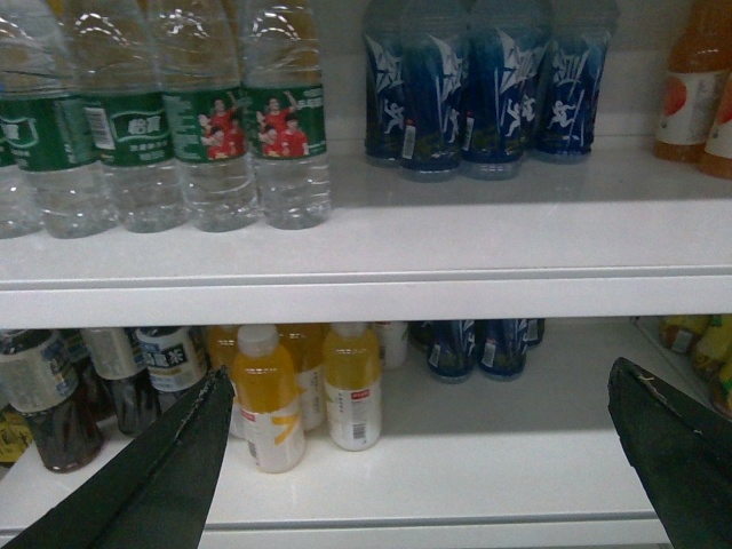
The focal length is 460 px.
Next: depth of the spot at (637, 340) minus depth of the spot at (518, 308).
A) 40.0 centimetres
B) 83.1 centimetres
C) 19.2 centimetres
Answer: A
Figure out whether the spot at (39, 36) or the spot at (470, 530) is nearer the camera.
A) the spot at (470, 530)
B) the spot at (39, 36)
Answer: B
Estimate how far from the lens the spot at (690, 276) is.
A) 33.4 centimetres
B) 56.0 centimetres
Answer: A
What's the straight distance from the spot at (637, 340) over to the spot at (39, 36)?
A) 82.8 centimetres
B) 41.3 centimetres
Answer: A
How far apart, point to point, are the spot at (690, 276) and the spot at (36, 256)?
A) 50.7 centimetres
B) 106.4 centimetres
C) 24.2 centimetres
D) 11.5 centimetres
Answer: A
How far is the spot at (36, 256) from me, looking through this camera?
A) 18.1 centimetres
B) 36.9 centimetres
C) 75.5 centimetres
Answer: B
How far into the scene is the spot at (184, 113), counting from the camera?
A) 34.9 centimetres
B) 18.2 centimetres
C) 67.1 centimetres
Answer: A
Estimate the real-world distance between the spot at (518, 308) and the spot at (470, 530).
A) 173.0 centimetres
B) 52.4 centimetres
C) 28.8 centimetres
D) 95.2 centimetres
Answer: C
